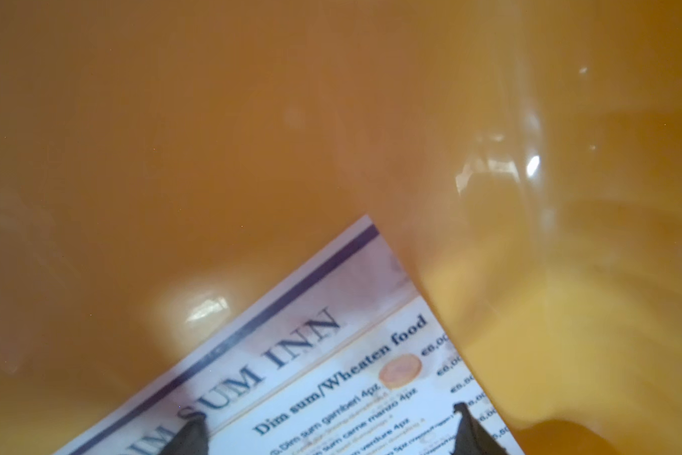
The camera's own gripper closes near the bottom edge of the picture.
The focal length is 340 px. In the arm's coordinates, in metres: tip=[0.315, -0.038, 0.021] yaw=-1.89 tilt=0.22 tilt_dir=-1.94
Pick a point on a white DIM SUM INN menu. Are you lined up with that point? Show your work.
White DIM SUM INN menu: at (310, 353)
Where the gripper would land: (322, 402)
Error right in the picture ≈ -0.003 m
Error up in the picture ≈ 0.021 m
Picture right, in the arm's axes = (cos(yaw), sin(yaw)) = (cos(-1.89), sin(-1.89)) = (-0.314, -0.949)
Picture up, in the arm's axes = (-sin(yaw), cos(yaw)) = (0.949, -0.314)
Move = error right * picture right + error up * picture up = -0.003 * (-0.314, -0.949) + 0.021 * (0.949, -0.314) = (0.021, -0.004) m
Target = tip + move = (0.315, -0.038) + (0.021, -0.004) = (0.336, -0.042) m
Distance to move = sqrt(0.021^2 + (-0.004)^2) = 0.021 m
Lined up (within 0.02 m)? 0.021 >= 0.02, so no
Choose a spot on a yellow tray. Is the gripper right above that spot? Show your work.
Yellow tray: at (118, 108)
Where the gripper would land: (322, 402)
Error right in the picture ≈ -0.036 m
Error up in the picture ≈ 0.082 m
Picture right, in the arm's axes = (cos(yaw), sin(yaw)) = (cos(-1.89), sin(-1.89)) = (-0.314, -0.949)
Picture up, in the arm's axes = (-sin(yaw), cos(yaw)) = (0.949, -0.314)
Move = error right * picture right + error up * picture up = -0.036 * (-0.314, -0.949) + 0.082 * (0.949, -0.314) = (0.089, 0.008) m
Target = tip + move = (0.315, -0.038) + (0.089, 0.008) = (0.404, -0.030) m
Distance to move = sqrt(0.089^2 + 0.008^2) = 0.089 m
Lined up (within 0.02 m)? 0.089 >= 0.02, so no
